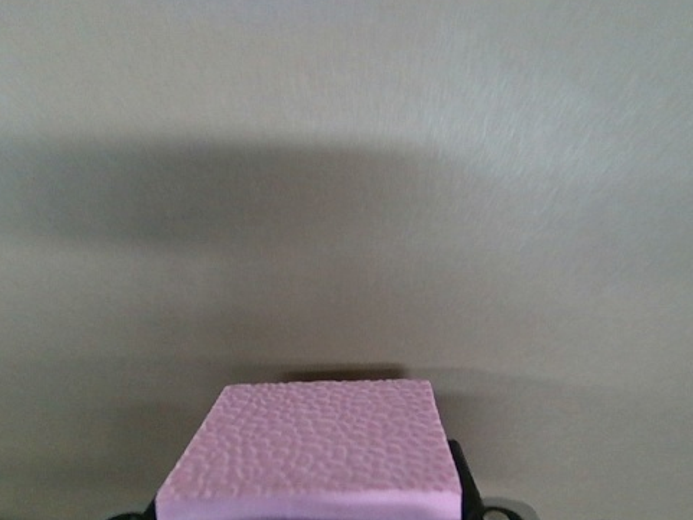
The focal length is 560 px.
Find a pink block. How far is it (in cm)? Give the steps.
Position in the image: (311, 491)
Edges: (159, 491), (460, 491)
Span in pixels = 460 − 159 = 301 px
Actual span ≈ 6.1 cm
Depth = focal length × actual span / span in pixels = 560 × 6.1 / 301 = 11.3 cm
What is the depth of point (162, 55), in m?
0.16
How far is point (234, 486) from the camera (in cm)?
11.2
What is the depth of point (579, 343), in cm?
17.6
